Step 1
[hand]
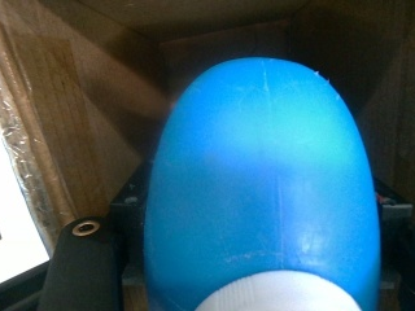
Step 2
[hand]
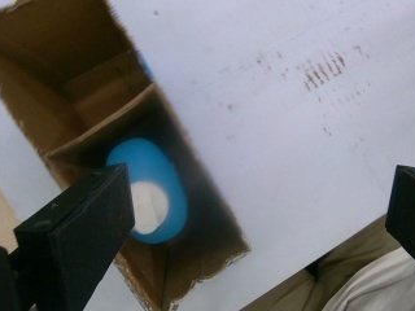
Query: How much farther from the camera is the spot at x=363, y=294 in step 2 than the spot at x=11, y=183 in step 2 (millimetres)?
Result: Depth difference is 116 mm.
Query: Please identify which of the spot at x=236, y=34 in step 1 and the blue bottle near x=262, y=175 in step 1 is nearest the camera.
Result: Looks like the blue bottle near x=262, y=175 in step 1.
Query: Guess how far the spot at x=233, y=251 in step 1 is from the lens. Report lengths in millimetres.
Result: About 60 mm from the camera.
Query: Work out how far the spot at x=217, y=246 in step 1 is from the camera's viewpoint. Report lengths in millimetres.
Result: Roughly 61 mm from the viewpoint.
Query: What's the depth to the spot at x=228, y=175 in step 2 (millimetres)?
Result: 387 mm.
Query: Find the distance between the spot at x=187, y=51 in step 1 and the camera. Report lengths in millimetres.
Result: 209 mm, roughly.
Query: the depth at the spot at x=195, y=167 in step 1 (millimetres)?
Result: 68 mm, roughly.
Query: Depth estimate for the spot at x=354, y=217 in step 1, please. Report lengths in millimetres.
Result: 64 mm or so.
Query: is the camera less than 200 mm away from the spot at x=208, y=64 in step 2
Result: no
